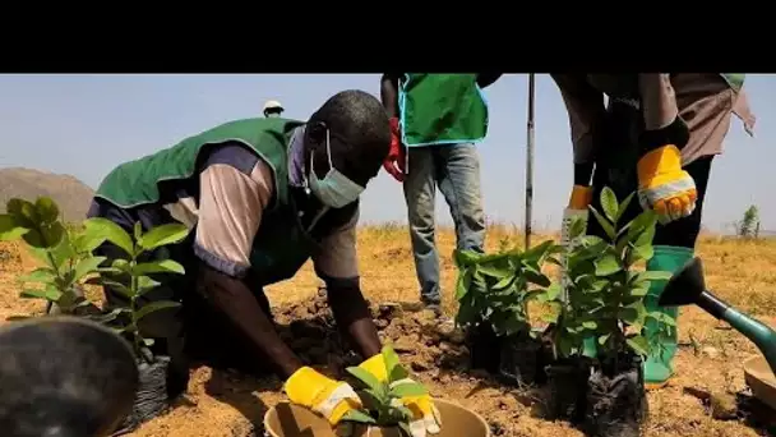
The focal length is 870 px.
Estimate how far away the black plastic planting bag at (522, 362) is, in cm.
269.9
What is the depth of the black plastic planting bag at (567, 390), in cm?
243.8
